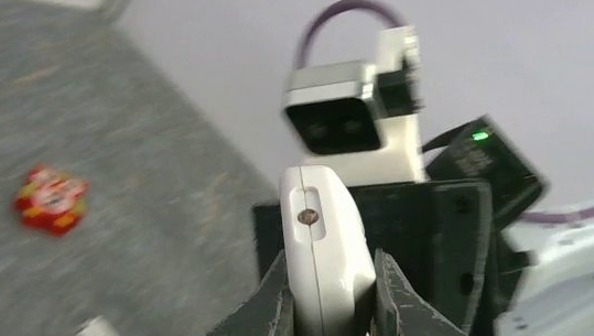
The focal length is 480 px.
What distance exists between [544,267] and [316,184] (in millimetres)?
288

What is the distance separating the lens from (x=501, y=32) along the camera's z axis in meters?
0.693

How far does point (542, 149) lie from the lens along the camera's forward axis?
69.6 centimetres

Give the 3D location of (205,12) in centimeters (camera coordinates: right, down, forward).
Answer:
(-15.3, -26.3, 84.9)

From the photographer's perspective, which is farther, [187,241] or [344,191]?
[187,241]

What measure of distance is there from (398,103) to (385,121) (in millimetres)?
12

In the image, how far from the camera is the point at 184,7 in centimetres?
86.0

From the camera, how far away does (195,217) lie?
0.612 metres

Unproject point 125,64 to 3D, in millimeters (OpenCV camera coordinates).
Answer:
(-265, -160, 782)

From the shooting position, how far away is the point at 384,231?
21.9 cm

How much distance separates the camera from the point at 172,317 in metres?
0.468

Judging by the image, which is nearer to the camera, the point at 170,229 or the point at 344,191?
the point at 344,191

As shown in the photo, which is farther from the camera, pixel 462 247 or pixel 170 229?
pixel 170 229

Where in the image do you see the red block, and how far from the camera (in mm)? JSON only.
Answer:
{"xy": [50, 199], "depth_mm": 454}

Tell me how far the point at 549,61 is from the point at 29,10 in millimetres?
741

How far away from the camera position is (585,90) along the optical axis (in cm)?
66.5

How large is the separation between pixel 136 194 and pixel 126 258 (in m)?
0.100

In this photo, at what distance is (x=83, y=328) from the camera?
399 millimetres

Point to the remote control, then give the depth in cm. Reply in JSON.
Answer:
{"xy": [323, 225], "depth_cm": 11.2}
